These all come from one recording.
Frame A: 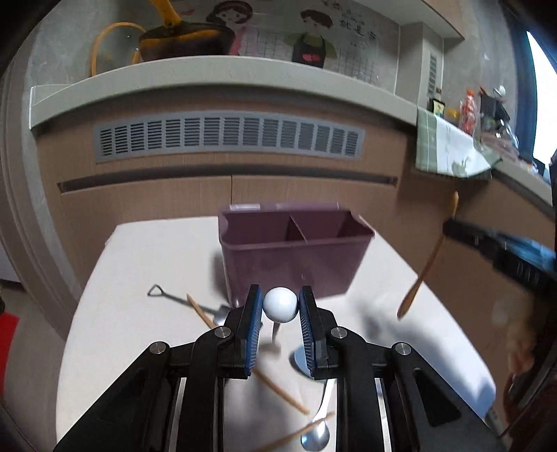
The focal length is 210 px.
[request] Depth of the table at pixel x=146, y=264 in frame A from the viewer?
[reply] 30.0 centimeters
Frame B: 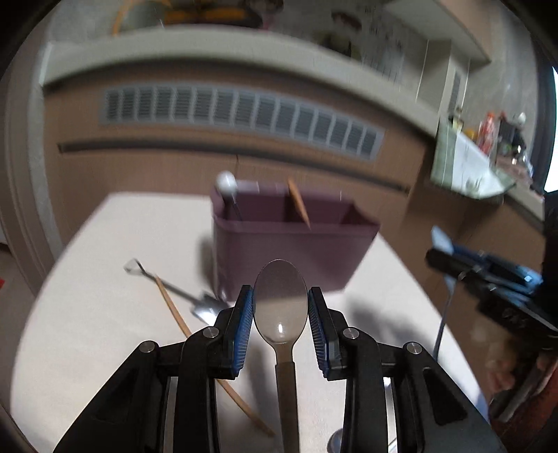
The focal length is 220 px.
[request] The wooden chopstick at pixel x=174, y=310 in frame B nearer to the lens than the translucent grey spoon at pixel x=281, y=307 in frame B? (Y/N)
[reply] N
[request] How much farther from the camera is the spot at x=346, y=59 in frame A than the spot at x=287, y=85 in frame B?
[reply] 43.6 centimeters
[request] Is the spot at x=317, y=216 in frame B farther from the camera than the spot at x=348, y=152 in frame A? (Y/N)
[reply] N
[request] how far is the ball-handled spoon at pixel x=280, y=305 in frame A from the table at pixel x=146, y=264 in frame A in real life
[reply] 29.0 centimeters
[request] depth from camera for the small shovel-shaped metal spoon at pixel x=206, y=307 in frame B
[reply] 21.3 centimeters
